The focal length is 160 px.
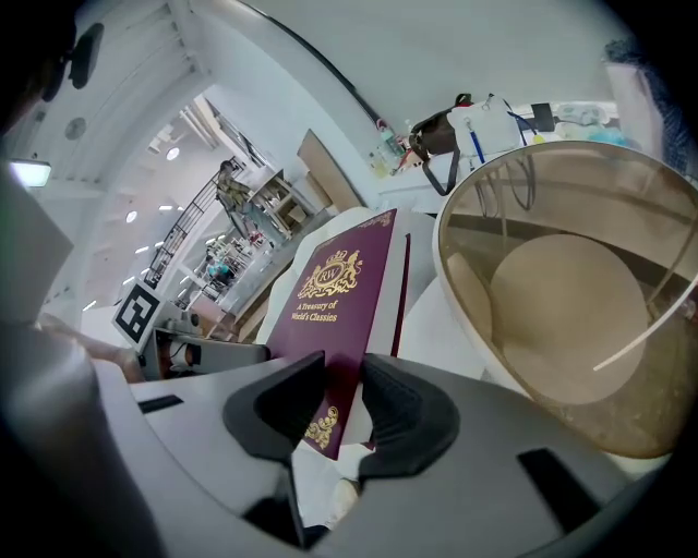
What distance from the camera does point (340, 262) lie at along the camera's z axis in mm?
148

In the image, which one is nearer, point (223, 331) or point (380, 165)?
point (380, 165)

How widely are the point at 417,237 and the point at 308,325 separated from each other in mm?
372

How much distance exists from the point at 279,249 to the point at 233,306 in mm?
1040

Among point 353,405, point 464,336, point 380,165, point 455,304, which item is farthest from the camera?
point 380,165

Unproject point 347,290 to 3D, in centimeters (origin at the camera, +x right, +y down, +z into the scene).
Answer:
(0.5, 1.1, 12.9)

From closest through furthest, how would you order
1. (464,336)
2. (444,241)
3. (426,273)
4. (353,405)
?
1. (353,405)
2. (464,336)
3. (444,241)
4. (426,273)

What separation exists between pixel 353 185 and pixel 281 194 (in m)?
1.286

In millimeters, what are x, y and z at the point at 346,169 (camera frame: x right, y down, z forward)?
(41, -857, 1183)

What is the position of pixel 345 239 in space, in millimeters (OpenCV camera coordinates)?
(4, -37, 161)

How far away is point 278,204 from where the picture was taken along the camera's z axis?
82.27 inches

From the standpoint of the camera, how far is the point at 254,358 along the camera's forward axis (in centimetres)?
14.6

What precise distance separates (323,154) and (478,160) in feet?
3.922

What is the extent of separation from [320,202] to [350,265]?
216.5 cm

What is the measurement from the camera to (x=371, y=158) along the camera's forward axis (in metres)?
0.942

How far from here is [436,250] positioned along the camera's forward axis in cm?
25.9

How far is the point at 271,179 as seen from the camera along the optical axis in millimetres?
1830

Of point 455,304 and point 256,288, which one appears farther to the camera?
point 256,288

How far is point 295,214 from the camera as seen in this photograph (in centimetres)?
253.7

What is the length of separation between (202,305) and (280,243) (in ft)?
4.446

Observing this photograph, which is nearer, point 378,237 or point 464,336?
point 378,237

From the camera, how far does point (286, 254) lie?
1.958 m

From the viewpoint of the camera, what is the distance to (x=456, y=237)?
29.7cm
